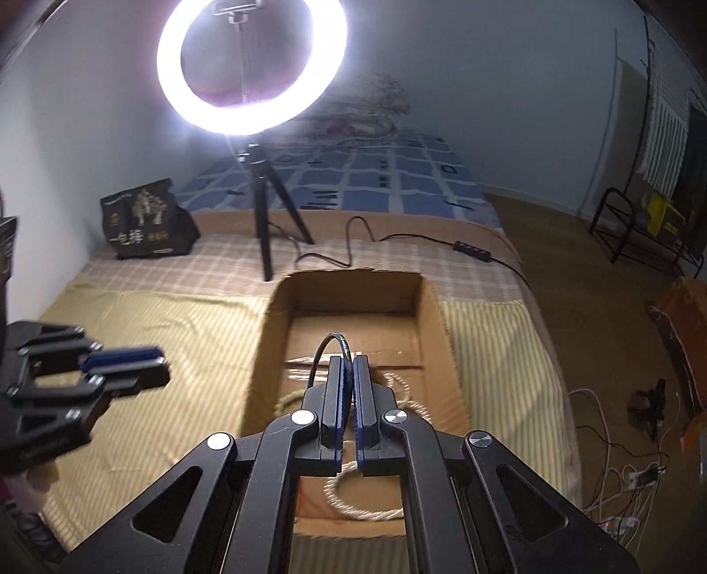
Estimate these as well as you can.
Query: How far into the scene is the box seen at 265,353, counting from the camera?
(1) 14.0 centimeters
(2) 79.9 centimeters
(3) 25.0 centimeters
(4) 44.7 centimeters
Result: (3) 25.0 centimeters
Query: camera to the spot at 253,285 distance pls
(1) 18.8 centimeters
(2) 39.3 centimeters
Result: (2) 39.3 centimeters
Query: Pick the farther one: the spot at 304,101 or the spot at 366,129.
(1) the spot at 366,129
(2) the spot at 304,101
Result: (1) the spot at 366,129
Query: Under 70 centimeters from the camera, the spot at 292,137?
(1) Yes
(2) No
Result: (2) No
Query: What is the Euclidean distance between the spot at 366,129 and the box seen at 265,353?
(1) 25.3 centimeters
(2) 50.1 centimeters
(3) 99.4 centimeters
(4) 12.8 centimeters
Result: (3) 99.4 centimeters
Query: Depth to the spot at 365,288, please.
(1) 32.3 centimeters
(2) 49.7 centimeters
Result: (1) 32.3 centimeters
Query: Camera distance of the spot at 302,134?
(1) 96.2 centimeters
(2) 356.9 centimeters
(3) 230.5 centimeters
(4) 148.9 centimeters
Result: (1) 96.2 centimeters
